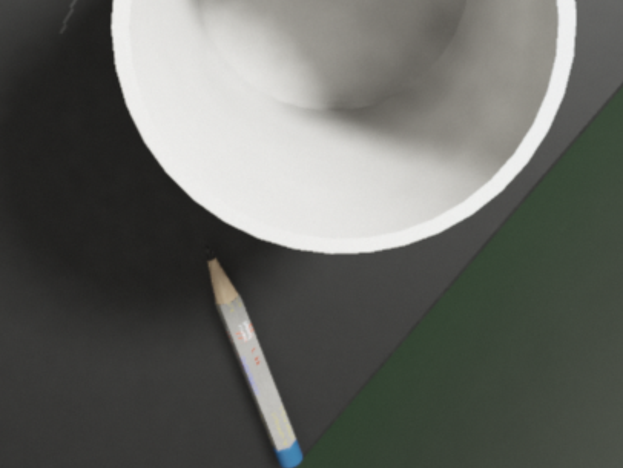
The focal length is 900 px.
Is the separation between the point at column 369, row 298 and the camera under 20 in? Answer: Yes.
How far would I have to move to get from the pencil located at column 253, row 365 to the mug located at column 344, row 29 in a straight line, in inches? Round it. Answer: 4 in.
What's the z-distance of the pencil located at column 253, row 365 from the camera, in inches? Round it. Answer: 12 in.
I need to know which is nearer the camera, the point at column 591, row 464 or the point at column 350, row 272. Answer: The point at column 350, row 272.
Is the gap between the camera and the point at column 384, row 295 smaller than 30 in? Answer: Yes.
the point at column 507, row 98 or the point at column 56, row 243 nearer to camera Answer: The point at column 507, row 98.
